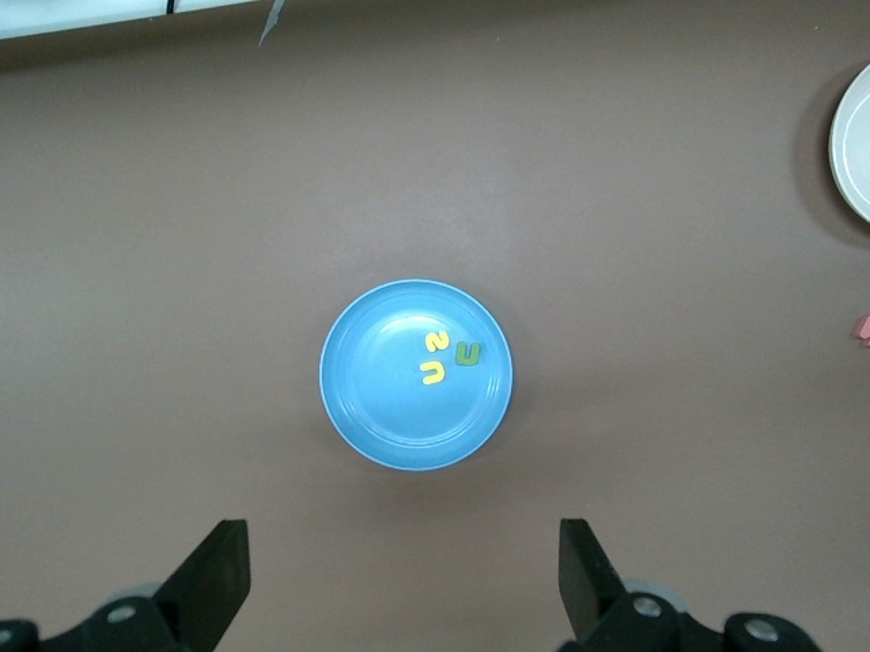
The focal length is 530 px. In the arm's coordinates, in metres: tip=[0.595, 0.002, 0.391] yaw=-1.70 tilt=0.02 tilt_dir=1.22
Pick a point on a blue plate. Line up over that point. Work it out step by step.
Blue plate: at (415, 360)
Where the gripper would land: (437, 359)
Error right in the image ≈ -0.023 m
Error up in the image ≈ -0.001 m
Image right, in the arm's axes = (cos(yaw), sin(yaw)) = (cos(-1.70), sin(-1.70)) = (-0.129, -0.992)
Image up, in the arm's axes = (-sin(yaw), cos(yaw)) = (0.992, -0.129)
Move = error right × image right + error up × image up = -0.023 × (-0.129, -0.992) + (-0.001) × (0.992, -0.129) = (0.002, 0.023) m
Goal = tip + move = (0.595, 0.002) + (0.002, 0.023) = (0.597, 0.025) m
Length of the move = √(0.002² + 0.023²) = 0.023 m
Lined up to begin with (within 0.02 m)? 0.023 ≥ 0.02, so no
